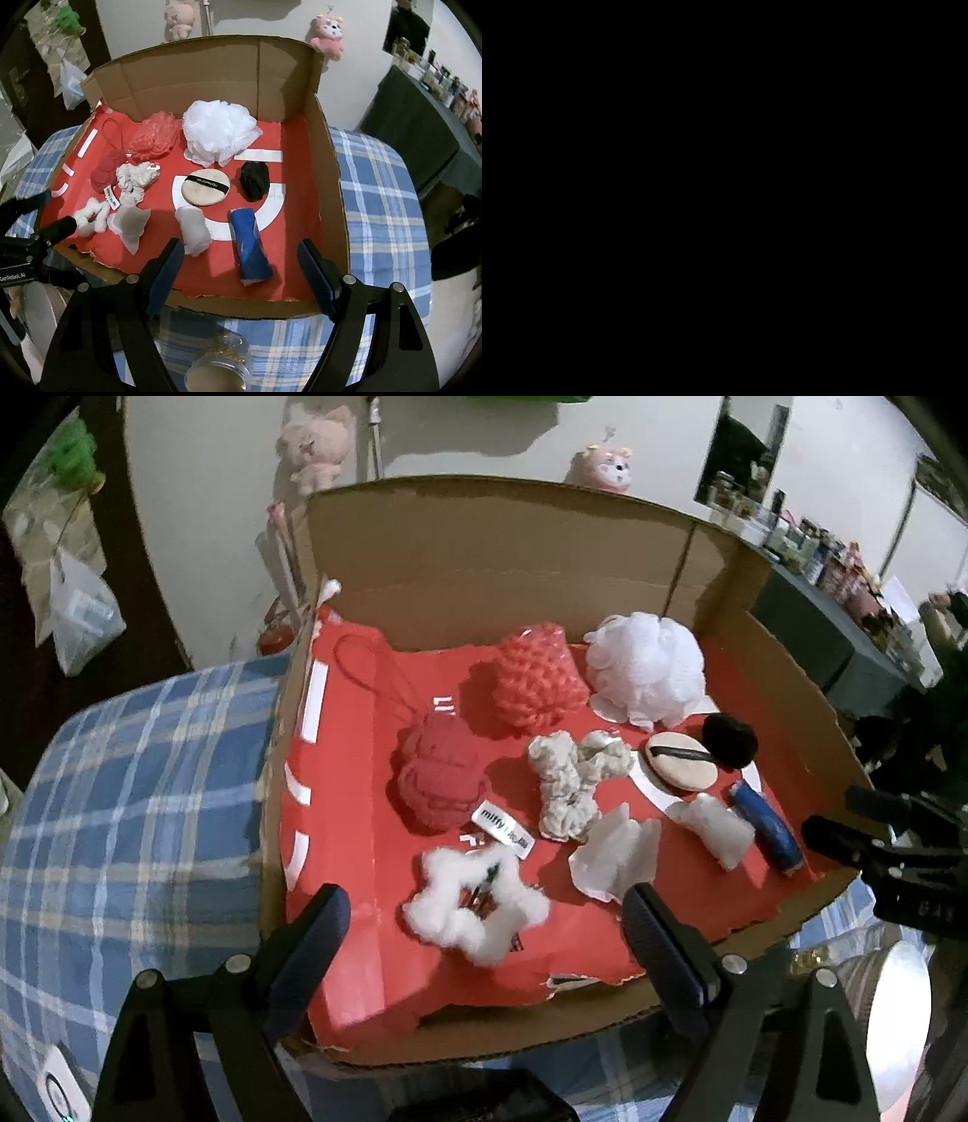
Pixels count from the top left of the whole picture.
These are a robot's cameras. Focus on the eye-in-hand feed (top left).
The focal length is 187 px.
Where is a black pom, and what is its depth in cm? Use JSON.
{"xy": [255, 181], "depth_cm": 18.2}
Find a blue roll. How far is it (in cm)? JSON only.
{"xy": [250, 246], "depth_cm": 16.6}
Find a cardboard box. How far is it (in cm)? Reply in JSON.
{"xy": [192, 72], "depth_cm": 21.5}
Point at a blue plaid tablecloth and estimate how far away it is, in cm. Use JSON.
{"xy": [377, 196], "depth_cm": 20.6}
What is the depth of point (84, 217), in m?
0.181
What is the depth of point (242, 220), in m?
0.182
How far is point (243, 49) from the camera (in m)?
0.182
